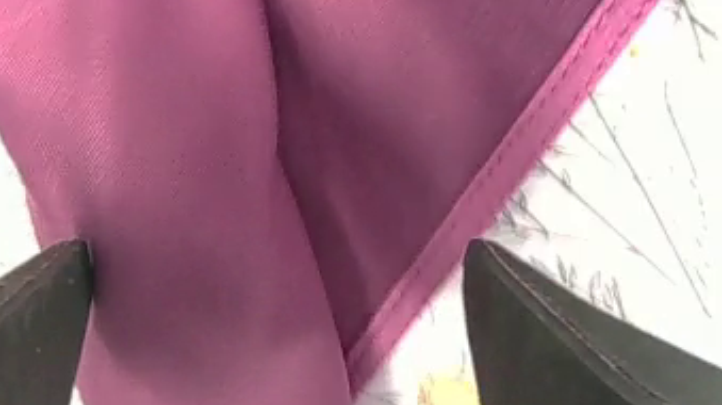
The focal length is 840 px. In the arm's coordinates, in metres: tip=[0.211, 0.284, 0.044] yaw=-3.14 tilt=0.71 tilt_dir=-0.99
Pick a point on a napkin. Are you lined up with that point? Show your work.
Napkin: at (239, 58)
Going straight down, the gripper lands at: (338, 204)
Gap right in the picture: about -0.012 m
Gap up in the picture: about 0.033 m
Picture right, in the arm's axes = (cos(yaw), sin(yaw)) = (cos(-3.14), sin(-3.14)) = (-1.000, -0.002)
Picture up, in the arm's axes = (-sin(yaw), cos(yaw)) = (0.002, -1.000)
Move = gap right * picture right + gap up * picture up = -0.012 * (-1.000, -0.002) + 0.033 * (0.002, -1.000) = (0.012, -0.033) m
New position = tip + move = (0.211, 0.284) + (0.012, -0.033) = (0.223, 0.251) m
Length of the move = sqrt(0.012^2 + (-0.033)^2) = 0.035 m
Lined up (within 0.02 m)? 0.035 >= 0.02, so no
